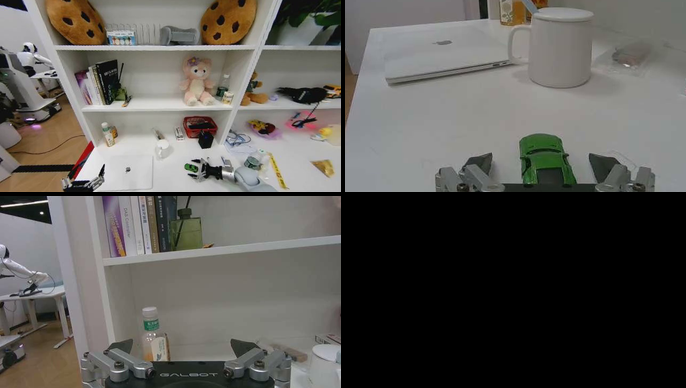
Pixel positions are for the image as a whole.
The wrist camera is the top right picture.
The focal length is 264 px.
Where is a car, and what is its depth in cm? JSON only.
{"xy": [546, 158], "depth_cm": 19.6}
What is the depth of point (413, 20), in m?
2.189
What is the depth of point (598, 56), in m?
0.476
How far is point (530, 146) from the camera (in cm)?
21.8
